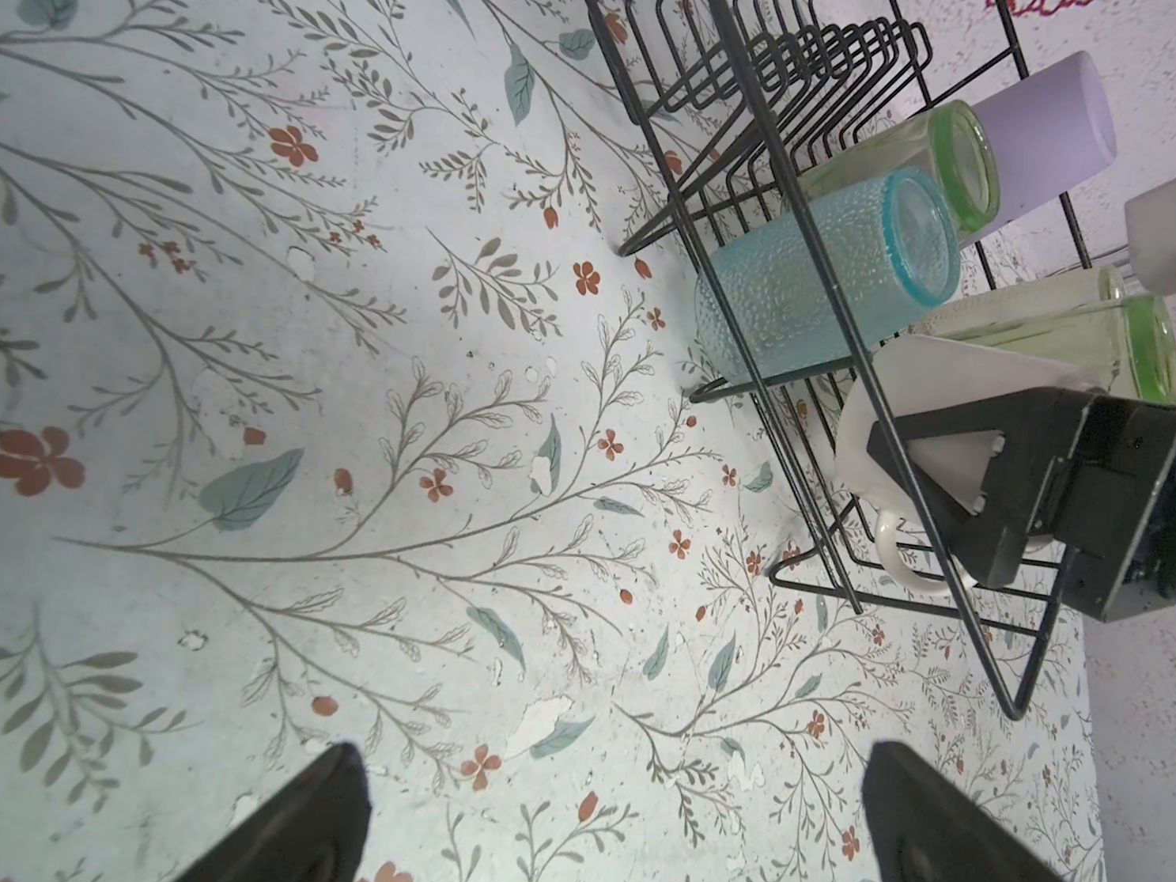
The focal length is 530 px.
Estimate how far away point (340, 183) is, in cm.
20.4
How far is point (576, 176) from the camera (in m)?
0.271
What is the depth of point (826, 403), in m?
0.373
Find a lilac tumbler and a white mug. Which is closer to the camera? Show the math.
Lilac tumbler: at (1045, 120), depth ~ 29.1 cm
White mug: at (934, 373), depth ~ 23.7 cm
Comparison: 23.7 < 29.1
Closer: white mug
